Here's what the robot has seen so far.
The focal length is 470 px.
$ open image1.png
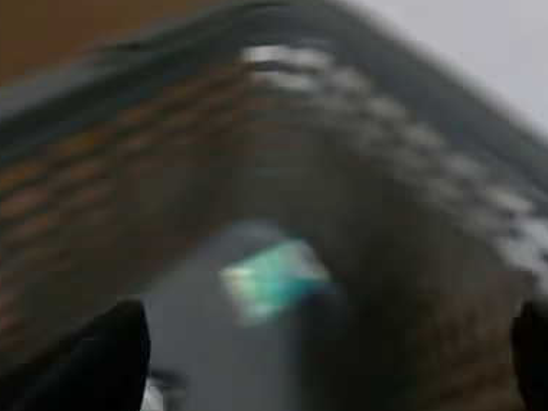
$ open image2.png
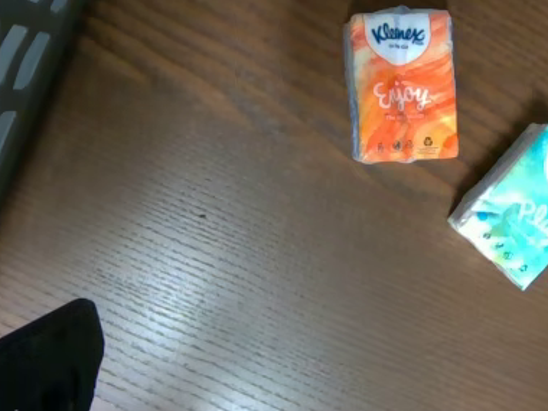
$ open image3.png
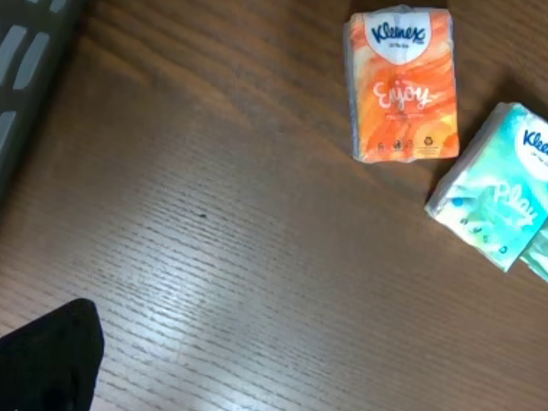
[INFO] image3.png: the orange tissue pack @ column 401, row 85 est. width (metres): 0.054
